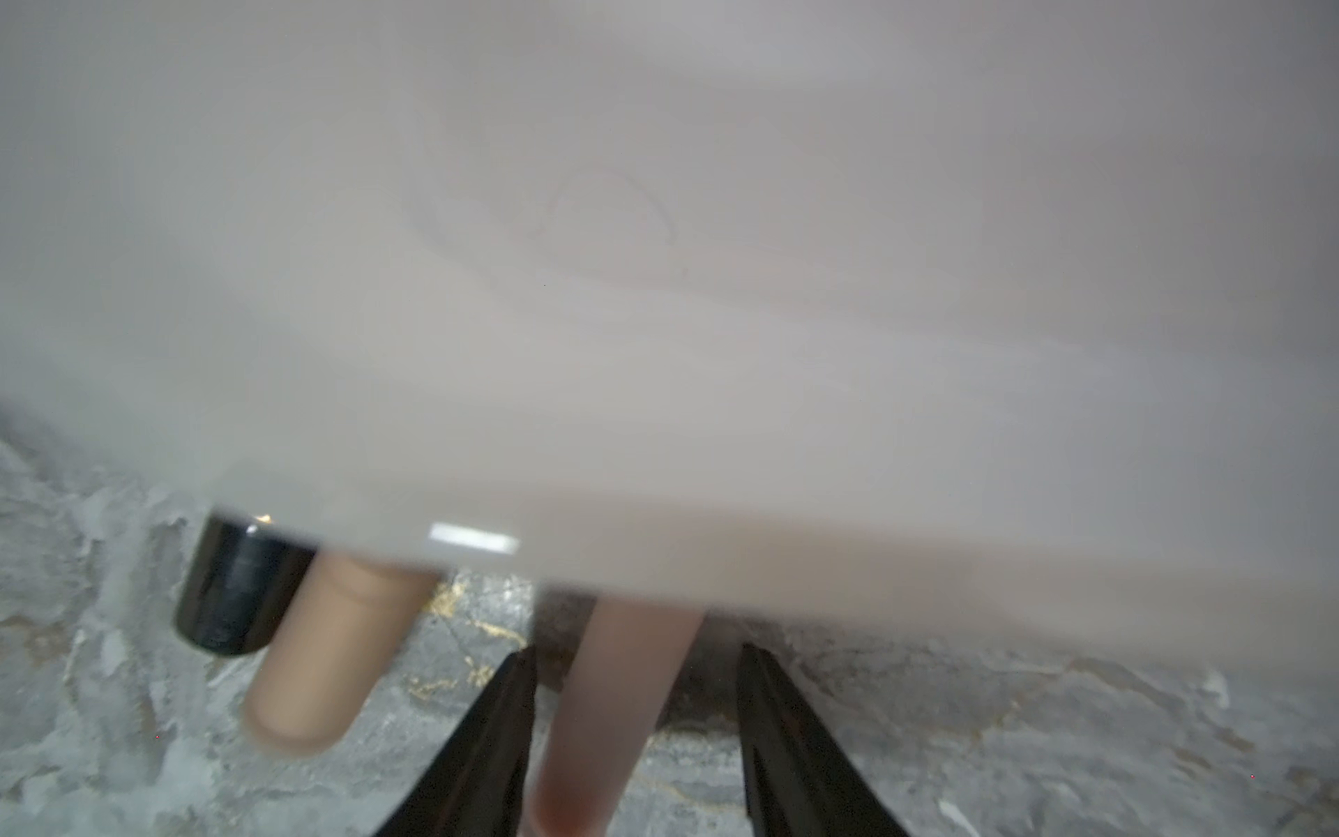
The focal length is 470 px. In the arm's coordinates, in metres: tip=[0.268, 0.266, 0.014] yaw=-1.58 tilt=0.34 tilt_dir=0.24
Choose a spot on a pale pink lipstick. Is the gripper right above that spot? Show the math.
Pale pink lipstick: pixel (615, 718)
Where the gripper would land: (667, 682)
Gap right in the picture ≈ -0.009 m
Gap up in the picture ≈ 0.001 m
Picture right, in the arm's axes = (cos(yaw), sin(yaw)) = (cos(-1.58), sin(-1.58)) = (-0.009, -1.000)
Picture up, in the arm's axes = (-sin(yaw), cos(yaw)) = (1.000, -0.009)
Move = gap right × picture right + gap up × picture up = -0.009 × (-0.009, -1.000) + 0.001 × (1.000, -0.009) = (0.001, 0.009) m
New position = tip + move = (0.268, 0.266) + (0.001, 0.009) = (0.269, 0.275) m
Distance to move = √(0.001² + 0.009²) = 0.009 m
Lined up (within 0.02 m)? 0.009 < 0.02, so yes
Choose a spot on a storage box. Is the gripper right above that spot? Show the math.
Storage box: pixel (653, 289)
Where the gripper would land: (667, 682)
Gap right in the picture ≈ -0.004 m
Gap up in the picture ≈ 0.073 m
Picture right, in the arm's axes = (cos(yaw), sin(yaw)) = (cos(-1.58), sin(-1.58)) = (-0.009, -1.000)
Picture up, in the arm's axes = (-sin(yaw), cos(yaw)) = (1.000, -0.009)
Move = gap right × picture right + gap up × picture up = -0.004 × (-0.009, -1.000) + 0.073 × (1.000, -0.009) = (0.073, 0.003) m
New position = tip + move = (0.268, 0.266) + (0.073, 0.003) = (0.341, 0.269) m
Distance to move = √(0.073² + 0.003²) = 0.073 m
Lined up (within 0.02 m)? 0.073 ≥ 0.02, so no
